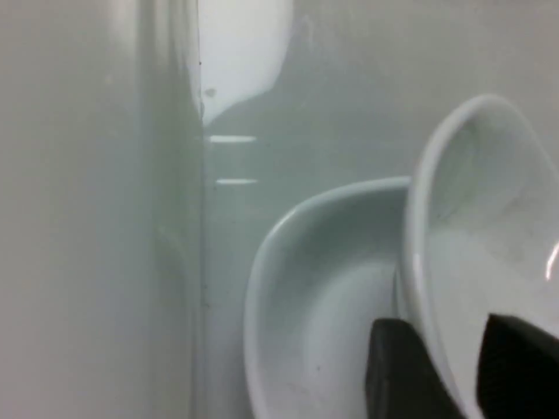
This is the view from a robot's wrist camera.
<question>how about point [524, 110], is it farther than 10 cm from the camera
True or false?</question>
<answer>True</answer>
<question>What's the depth to point [7, 267], in centimetres? Number only.</question>
<answer>19.9</answer>
<question>Is point [366, 305] less than 16 cm away from where the picture was taken? True or false?</question>
<answer>False</answer>
<question>Point [251, 372] is how far from point [138, 401], in centimetres? Number only.</question>
<answer>4.7</answer>
<question>how far is point [32, 167] from point [366, 305] in real life
I need it in centimetres. Number only.</question>
<answer>14.3</answer>
<question>What distance is point [251, 372] from the camera at, in centimetres? Number only.</question>
<answer>18.5</answer>
